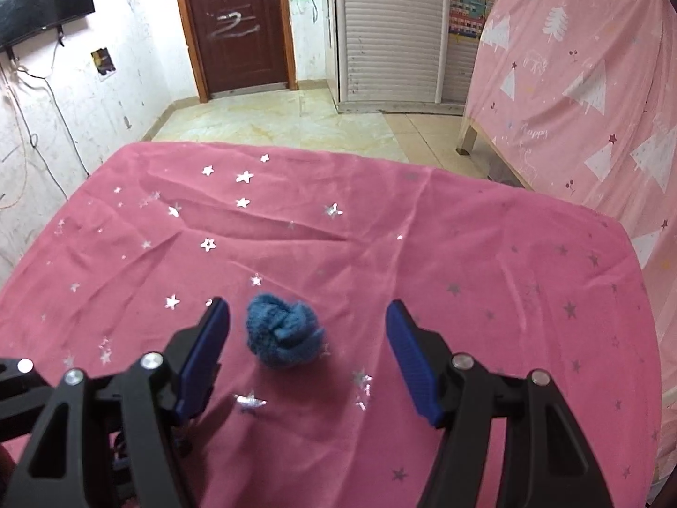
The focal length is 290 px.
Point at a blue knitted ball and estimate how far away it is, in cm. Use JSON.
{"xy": [284, 337], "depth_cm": 10.8}
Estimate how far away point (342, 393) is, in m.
0.115
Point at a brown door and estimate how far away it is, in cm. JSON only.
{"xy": [237, 10], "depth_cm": 179.9}
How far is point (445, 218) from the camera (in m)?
0.181
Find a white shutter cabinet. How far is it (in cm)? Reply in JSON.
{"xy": [387, 19], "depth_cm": 141.5}
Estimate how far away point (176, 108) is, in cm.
236.7
